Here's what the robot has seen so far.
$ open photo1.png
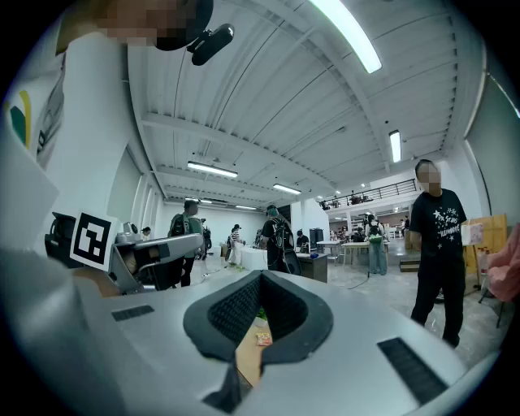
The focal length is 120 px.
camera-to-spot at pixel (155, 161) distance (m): 2.54
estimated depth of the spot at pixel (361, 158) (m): 2.48
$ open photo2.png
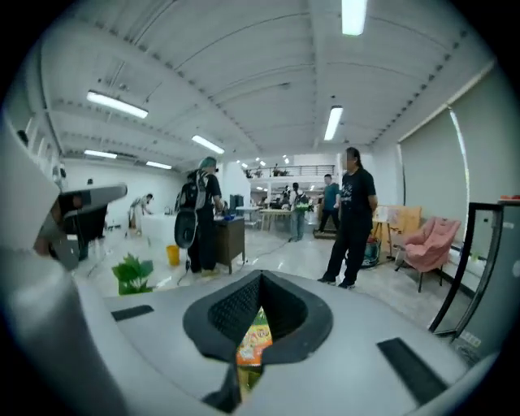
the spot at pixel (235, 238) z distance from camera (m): 1.69
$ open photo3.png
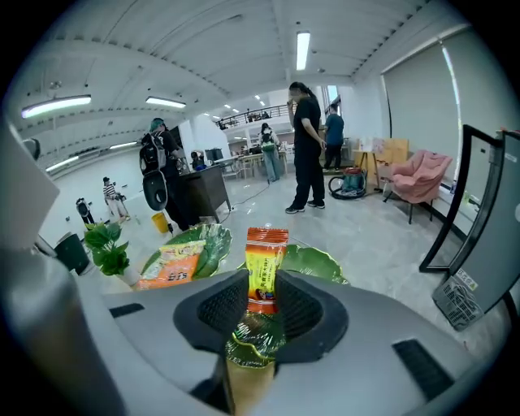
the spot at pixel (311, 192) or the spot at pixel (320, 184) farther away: spot at pixel (311, 192)
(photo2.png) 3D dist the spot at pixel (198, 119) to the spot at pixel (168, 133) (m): 1.13
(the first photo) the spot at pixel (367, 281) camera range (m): 1.89
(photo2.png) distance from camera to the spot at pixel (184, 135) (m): 2.81
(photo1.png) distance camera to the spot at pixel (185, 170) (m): 3.14
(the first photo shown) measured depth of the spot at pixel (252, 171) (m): 3.34
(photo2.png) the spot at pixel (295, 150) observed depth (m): 3.75
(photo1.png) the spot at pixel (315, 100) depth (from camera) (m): 1.30
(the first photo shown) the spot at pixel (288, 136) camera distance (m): 2.07
